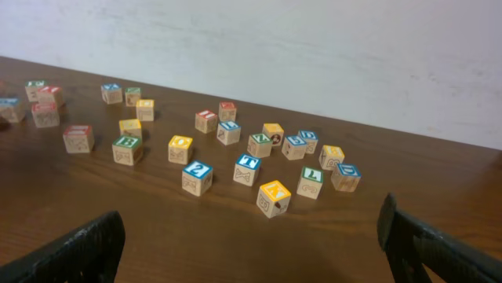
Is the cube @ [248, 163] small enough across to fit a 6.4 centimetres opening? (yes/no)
yes
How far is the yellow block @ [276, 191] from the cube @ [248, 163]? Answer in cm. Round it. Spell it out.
six centimetres
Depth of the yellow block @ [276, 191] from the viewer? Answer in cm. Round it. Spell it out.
thirty-one centimetres
